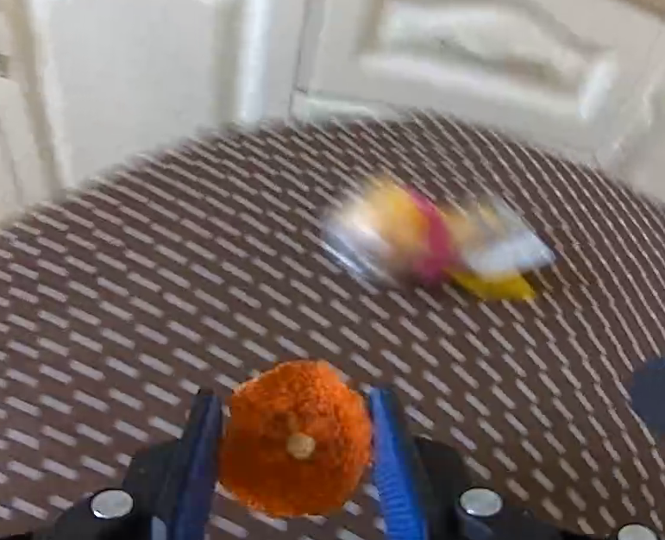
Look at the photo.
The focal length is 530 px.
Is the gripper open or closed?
Closed around an object.
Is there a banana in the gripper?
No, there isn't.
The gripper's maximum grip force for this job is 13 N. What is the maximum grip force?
The maximum grip force is 13 N.
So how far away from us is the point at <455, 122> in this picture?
approximately 0.291 m
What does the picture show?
A gripper holds an orange, round fruit-like object above a brown surface with pale dashes, with a blurry colorful item behind it and white paneled doors in the background.
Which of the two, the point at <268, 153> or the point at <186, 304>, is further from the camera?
the point at <268, 153>
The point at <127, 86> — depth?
approximately 0.575 m
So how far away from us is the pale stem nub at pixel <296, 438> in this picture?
approximately 0.115 m
